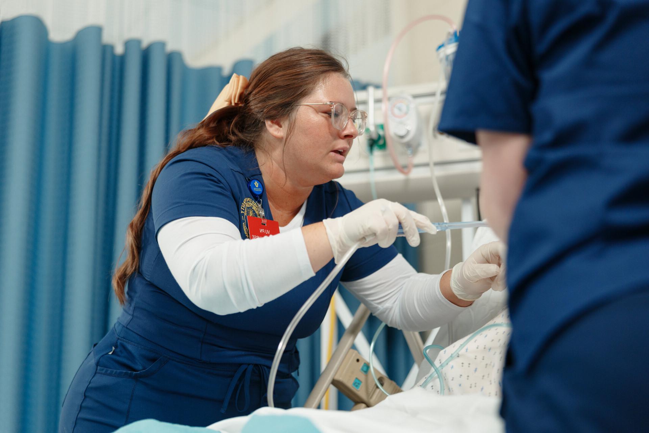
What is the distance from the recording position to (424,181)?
1890 millimetres

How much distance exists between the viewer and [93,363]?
1216mm

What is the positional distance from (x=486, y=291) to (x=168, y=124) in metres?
1.30

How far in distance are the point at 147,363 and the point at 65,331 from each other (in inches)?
27.3

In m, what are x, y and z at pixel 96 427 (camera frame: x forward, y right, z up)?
(1.16, -0.48, -0.44)

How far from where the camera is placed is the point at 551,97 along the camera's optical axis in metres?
0.46

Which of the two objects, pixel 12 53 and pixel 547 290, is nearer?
pixel 547 290

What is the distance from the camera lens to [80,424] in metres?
1.17

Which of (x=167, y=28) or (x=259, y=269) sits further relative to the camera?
(x=167, y=28)

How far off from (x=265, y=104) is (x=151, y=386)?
2.34 ft

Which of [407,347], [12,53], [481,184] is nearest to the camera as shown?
[481,184]

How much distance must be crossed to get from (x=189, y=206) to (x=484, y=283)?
2.20 ft

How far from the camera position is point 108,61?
1903mm

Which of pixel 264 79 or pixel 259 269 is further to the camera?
pixel 264 79

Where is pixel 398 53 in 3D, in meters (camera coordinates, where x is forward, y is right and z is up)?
(2.54, 0.34, 0.75)

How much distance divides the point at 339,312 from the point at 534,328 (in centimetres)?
153

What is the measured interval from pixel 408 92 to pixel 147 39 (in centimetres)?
96

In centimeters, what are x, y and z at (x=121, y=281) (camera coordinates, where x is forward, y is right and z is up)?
(133, -49, -16)

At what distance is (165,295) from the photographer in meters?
1.22

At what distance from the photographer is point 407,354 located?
2189 millimetres

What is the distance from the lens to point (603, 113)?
44 cm

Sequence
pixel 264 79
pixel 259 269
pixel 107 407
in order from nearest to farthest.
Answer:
pixel 259 269 → pixel 107 407 → pixel 264 79

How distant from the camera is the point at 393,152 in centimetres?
185
